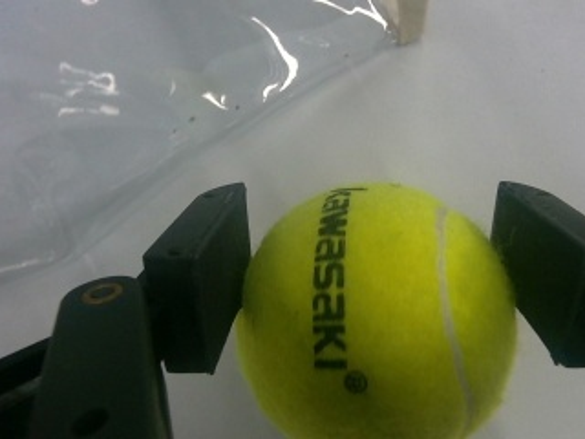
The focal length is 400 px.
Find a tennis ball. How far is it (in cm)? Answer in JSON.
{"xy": [377, 319], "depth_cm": 7.1}
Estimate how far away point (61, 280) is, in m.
0.123
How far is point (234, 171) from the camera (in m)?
0.136
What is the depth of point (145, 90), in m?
0.136
